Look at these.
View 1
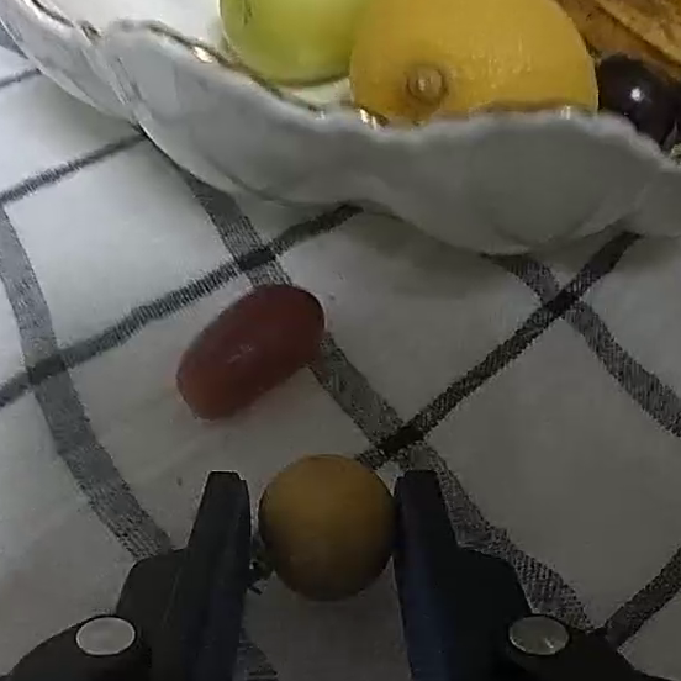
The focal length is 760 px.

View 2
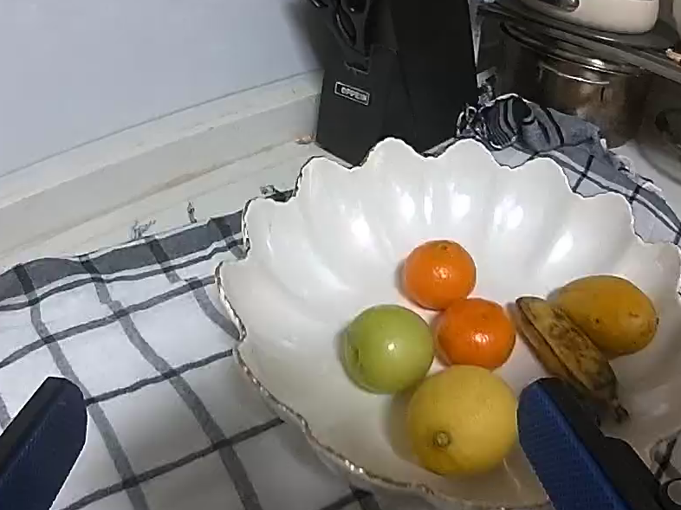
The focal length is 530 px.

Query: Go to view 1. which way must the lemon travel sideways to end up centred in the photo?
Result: left
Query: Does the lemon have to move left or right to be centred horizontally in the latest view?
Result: left
